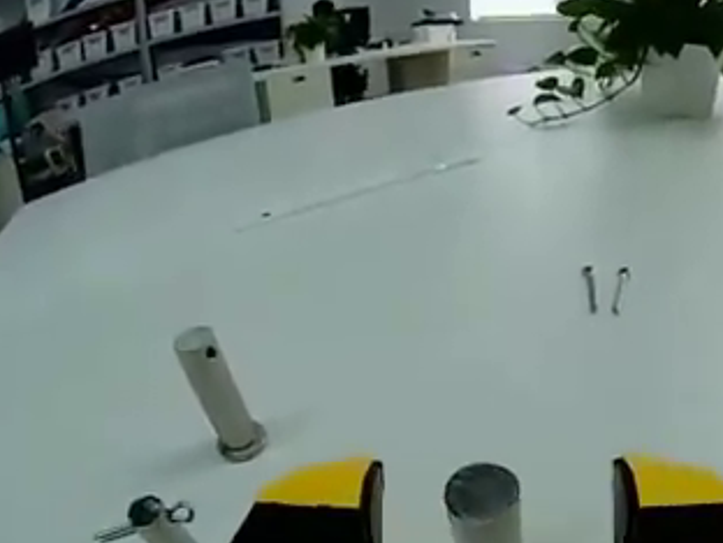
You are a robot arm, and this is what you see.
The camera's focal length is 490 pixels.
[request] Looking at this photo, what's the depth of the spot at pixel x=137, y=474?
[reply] Around 22.3 cm.
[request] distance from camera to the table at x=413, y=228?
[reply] I'd estimate 42.0 cm.
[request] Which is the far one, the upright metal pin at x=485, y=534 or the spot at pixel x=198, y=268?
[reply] The farther one is the spot at pixel x=198, y=268.
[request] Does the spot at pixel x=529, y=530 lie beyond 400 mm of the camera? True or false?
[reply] False.
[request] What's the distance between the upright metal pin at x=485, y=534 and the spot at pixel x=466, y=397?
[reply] ~12.5 cm
